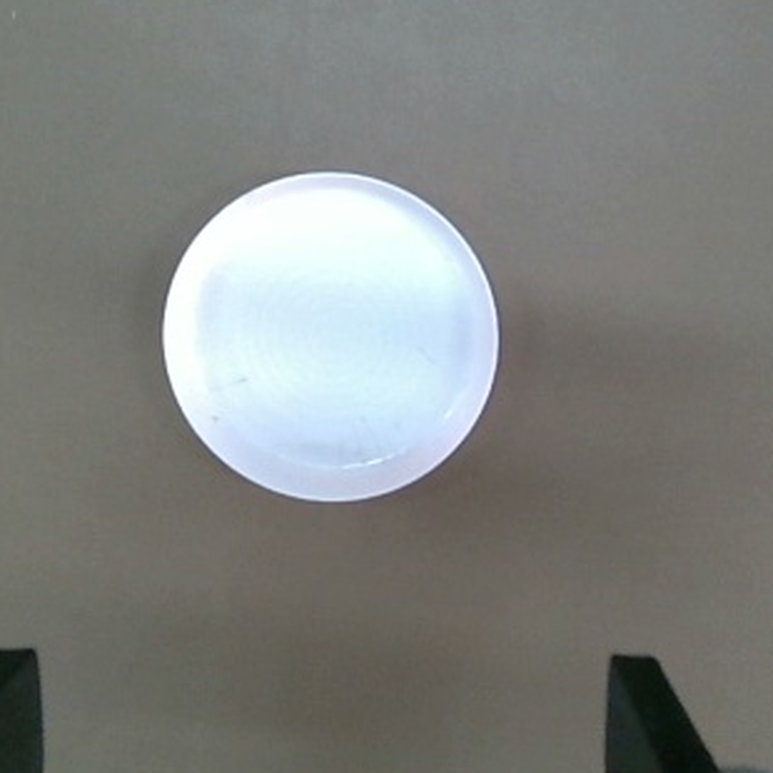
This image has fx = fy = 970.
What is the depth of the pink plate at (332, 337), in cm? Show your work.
Physical span ~ 18.6 cm
Opposite edges: (212, 218), (448, 455)
Span in pixels = sqrt((448 - 212)**2 + (455 - 218)**2) = 334 px
Distance = focal length * physical span / span in pixels = 970 * 18.6 / 334 = 54.0 cm
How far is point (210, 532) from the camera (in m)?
0.57
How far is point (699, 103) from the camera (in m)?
0.52
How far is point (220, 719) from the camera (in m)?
0.60
